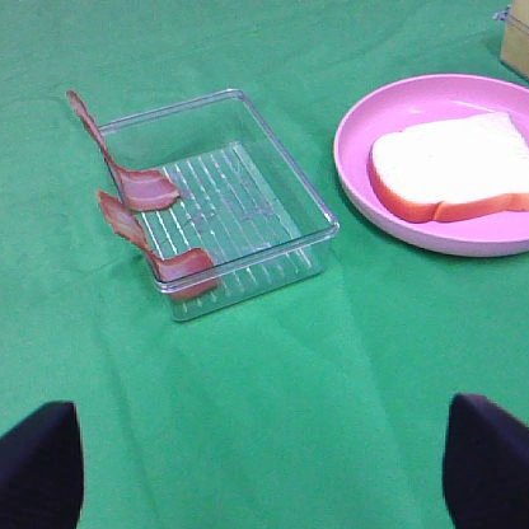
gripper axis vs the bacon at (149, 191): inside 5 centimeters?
no
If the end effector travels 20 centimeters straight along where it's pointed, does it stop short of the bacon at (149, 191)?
yes
